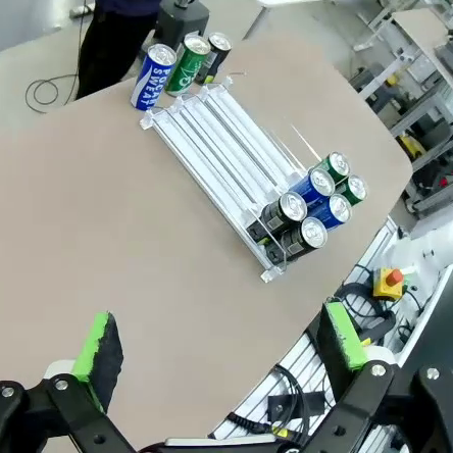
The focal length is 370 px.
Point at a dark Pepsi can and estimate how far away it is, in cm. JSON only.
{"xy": [315, 187], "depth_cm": 58.7}
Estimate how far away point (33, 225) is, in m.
0.536
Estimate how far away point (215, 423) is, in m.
0.517
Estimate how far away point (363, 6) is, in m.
3.936
